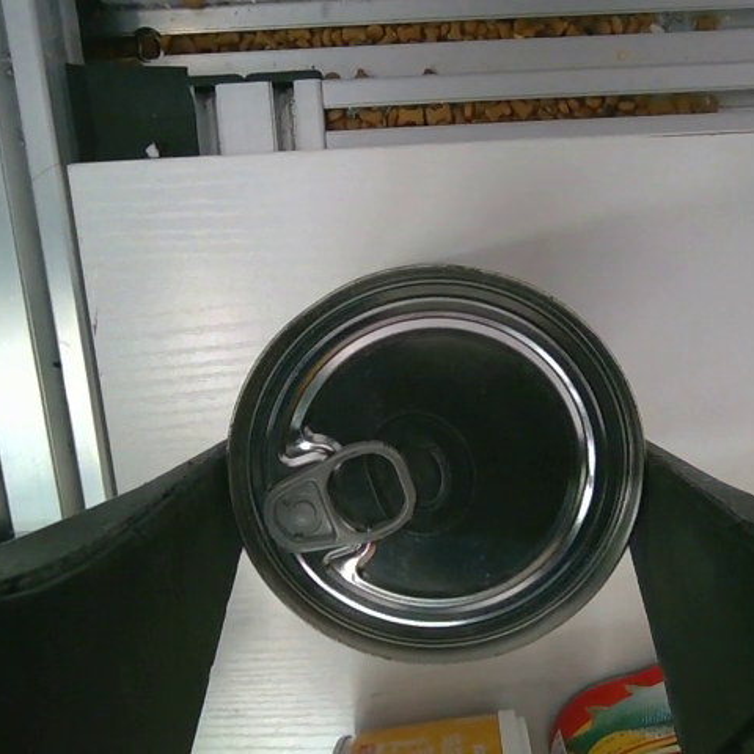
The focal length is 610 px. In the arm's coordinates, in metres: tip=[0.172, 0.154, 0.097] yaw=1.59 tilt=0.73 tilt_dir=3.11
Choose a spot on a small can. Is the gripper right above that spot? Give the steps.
Small can: pixel (619, 715)
Going straight down, the gripper lands at: (432, 454)
Gap right in the image ≈ 0.073 m
Gap up in the image ≈ -0.126 m
Image right, in the arm's axes = (cos(yaw), sin(yaw)) = (cos(1.59), sin(1.59)) = (-0.019, 1.000)
Image up, in the arm's axes = (-sin(yaw), cos(yaw)) = (-1.000, -0.019)
Move = gap right × image right + gap up × image up = 0.073 × (-0.019, 1.000) + (-0.126) × (-1.000, -0.019) = (0.125, 0.075) m
New position = tip + move = (0.172, 0.154) + (0.125, 0.075) = (0.297, 0.229) m
Length of the move = √(0.125² + 0.075²) = 0.146 m
Lined up (within 0.02 m)? 0.146 ≥ 0.02, so no
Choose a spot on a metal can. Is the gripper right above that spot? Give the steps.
Metal can: pixel (473, 511)
Going straight down, the gripper lands at: (432, 454)
Gap right in the image ≈ 0.008 m
Gap up in the image ≈ -0.006 m
Image right, in the arm's axes = (cos(yaw), sin(yaw)) = (cos(1.59), sin(1.59)) = (-0.019, 1.000)
Image up, in the arm's axes = (-sin(yaw), cos(yaw)) = (-1.000, -0.019)
Move = gap right × image right + gap up × image up = 0.008 × (-0.019, 1.000) + (-0.006) × (-1.000, -0.019) = (0.006, 0.008) m
New position = tip + move = (0.172, 0.154) + (0.006, 0.008) = (0.178, 0.162) m
Length of the move = √(0.006² + 0.008²) = 0.010 m
Lined up (within 0.02 m)? 0.010 < 0.02, so yes
